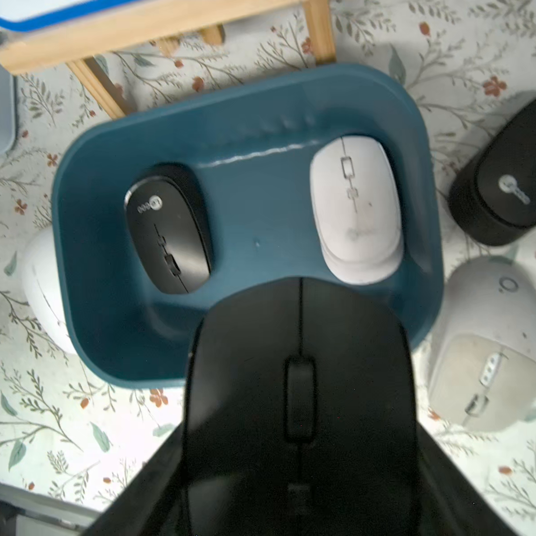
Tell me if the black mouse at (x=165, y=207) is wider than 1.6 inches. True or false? true
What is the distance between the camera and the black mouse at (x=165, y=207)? 9 inches
